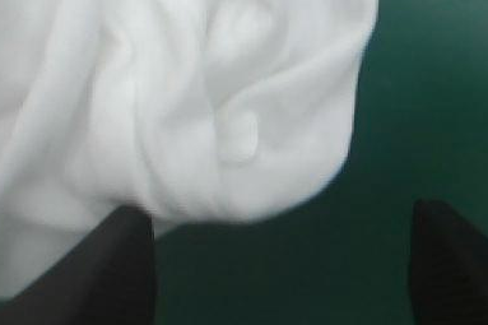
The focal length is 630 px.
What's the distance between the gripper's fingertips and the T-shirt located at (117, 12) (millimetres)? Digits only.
54
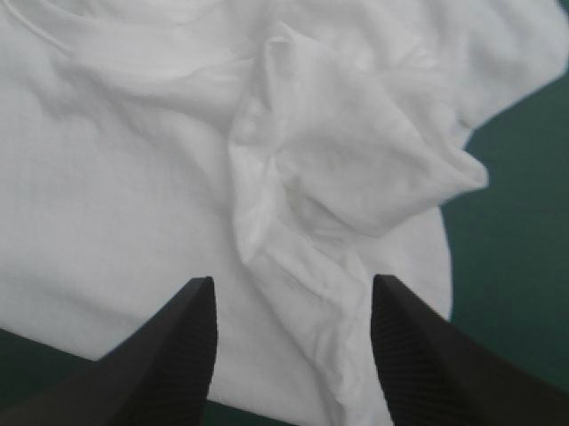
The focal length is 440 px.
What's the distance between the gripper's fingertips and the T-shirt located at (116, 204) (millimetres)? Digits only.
166
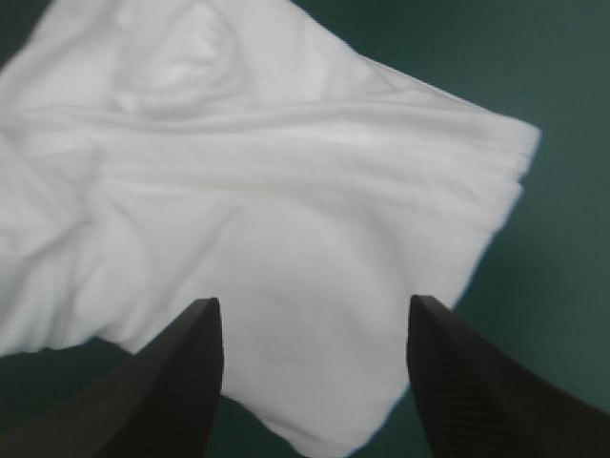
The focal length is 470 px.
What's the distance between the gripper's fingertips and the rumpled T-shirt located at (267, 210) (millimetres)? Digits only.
112
